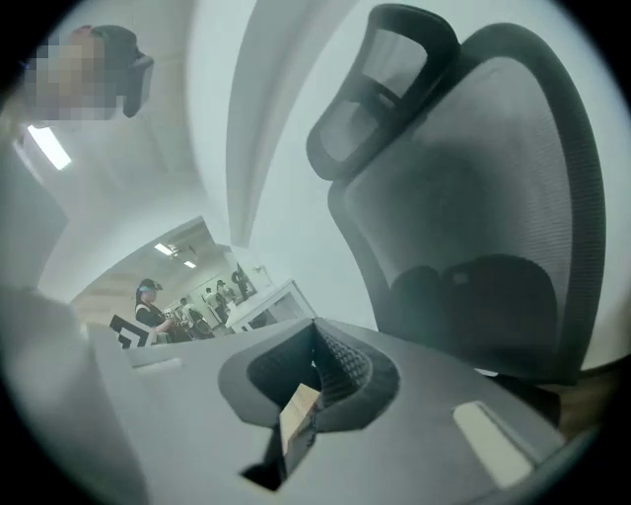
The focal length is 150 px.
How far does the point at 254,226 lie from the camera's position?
1.248 m

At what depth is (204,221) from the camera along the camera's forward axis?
6.015 ft

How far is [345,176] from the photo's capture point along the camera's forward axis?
33.4cm

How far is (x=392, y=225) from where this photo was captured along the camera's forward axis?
292mm

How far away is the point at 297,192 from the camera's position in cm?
61.0

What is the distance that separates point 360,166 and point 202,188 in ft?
8.271

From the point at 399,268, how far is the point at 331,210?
0.816ft

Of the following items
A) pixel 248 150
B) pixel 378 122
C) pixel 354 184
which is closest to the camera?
pixel 378 122

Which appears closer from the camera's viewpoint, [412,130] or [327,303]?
[412,130]

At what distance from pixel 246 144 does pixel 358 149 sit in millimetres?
623

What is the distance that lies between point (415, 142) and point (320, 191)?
35.2 centimetres

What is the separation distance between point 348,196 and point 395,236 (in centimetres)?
15.5

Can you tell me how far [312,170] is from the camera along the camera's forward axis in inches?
19.15

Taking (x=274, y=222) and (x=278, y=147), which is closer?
(x=278, y=147)

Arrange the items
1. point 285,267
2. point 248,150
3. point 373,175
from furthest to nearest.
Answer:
point 285,267 → point 248,150 → point 373,175

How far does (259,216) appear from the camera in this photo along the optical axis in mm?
1050

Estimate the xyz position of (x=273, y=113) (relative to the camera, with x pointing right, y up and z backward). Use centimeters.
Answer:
(-17.2, 54.7, -46.1)

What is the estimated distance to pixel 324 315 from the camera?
1.051 metres

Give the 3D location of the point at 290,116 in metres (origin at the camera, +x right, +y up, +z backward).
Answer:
(-0.093, 0.475, -0.422)

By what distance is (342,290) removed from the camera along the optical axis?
0.706 meters

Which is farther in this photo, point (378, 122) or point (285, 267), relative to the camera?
point (285, 267)

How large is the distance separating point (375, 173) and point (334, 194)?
0.142m

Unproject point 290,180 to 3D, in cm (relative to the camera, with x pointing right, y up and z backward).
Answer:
(-11.3, 29.8, -60.3)
